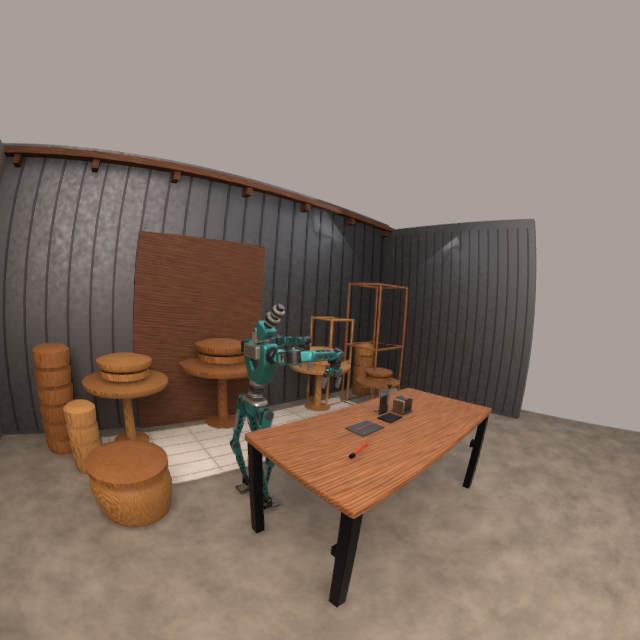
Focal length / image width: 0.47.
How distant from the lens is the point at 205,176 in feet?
10.349

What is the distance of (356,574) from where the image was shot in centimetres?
134.5

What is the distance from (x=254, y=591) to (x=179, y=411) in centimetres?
258.7

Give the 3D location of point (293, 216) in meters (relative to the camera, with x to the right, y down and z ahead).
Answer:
(-0.394, -1.540, 4.266)

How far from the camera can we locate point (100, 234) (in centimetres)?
257.5

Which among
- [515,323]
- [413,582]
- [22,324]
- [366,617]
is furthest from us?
[515,323]

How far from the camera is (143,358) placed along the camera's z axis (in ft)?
8.605

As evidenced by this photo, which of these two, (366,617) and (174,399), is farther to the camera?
(174,399)

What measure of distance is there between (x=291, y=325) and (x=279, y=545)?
3204 mm

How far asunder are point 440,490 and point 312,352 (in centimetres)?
186.0

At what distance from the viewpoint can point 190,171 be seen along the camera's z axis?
9.827 ft

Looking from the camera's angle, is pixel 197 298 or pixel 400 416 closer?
pixel 400 416

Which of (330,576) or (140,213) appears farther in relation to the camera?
(140,213)

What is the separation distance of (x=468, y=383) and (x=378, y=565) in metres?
3.735

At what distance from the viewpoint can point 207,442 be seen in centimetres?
290.6

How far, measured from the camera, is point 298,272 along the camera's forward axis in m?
4.452

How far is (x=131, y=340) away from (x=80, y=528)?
2.154m

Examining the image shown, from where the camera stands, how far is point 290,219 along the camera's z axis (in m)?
4.257

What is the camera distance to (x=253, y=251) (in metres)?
3.837

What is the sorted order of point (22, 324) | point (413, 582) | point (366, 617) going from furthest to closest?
point (22, 324)
point (413, 582)
point (366, 617)

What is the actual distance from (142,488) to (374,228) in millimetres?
5409

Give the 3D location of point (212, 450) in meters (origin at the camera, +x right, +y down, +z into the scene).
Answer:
(-1.108, 1.345, 2.752)

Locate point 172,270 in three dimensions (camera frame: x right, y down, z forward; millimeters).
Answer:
(-1706, -572, 3146)
